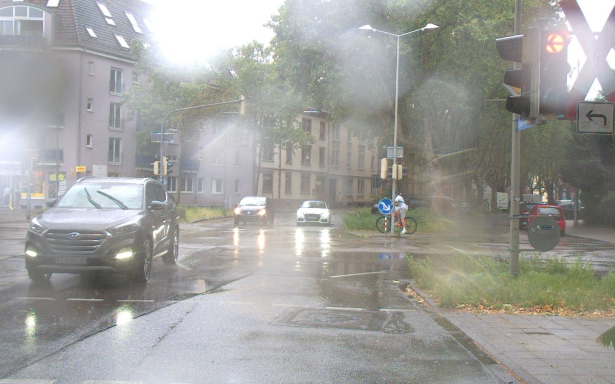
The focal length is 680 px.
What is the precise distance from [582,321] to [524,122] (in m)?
2.77

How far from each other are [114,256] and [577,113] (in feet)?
23.1

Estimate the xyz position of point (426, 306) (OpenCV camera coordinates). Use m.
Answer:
(1.79, 1.64, 10.18)

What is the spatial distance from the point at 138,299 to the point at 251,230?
83.7 feet

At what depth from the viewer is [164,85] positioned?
5314 centimetres

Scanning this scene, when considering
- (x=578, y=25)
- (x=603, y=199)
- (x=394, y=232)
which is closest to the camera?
(x=578, y=25)

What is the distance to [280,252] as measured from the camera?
1615 cm

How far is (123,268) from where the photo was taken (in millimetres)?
10711

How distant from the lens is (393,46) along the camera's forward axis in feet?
106

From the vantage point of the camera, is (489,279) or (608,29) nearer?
(608,29)

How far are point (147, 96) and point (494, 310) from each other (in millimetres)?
53344

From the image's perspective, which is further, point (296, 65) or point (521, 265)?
point (296, 65)

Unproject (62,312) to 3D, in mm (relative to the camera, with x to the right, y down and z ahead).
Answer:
(-3737, 1753, 10333)

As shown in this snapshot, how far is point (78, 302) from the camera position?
10.5 metres

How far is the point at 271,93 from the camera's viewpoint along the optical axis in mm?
68883

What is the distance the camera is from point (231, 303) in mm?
9021

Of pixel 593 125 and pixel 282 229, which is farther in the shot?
pixel 282 229

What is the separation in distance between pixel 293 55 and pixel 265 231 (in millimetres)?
10488

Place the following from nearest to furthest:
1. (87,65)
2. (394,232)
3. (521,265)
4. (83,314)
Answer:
(83,314), (521,265), (394,232), (87,65)

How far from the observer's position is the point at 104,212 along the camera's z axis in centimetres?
1070

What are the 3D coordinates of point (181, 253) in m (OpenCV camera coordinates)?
(-2.64, 1.23, 14.13)

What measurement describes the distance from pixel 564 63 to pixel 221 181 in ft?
205

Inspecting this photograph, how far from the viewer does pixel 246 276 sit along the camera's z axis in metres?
12.0
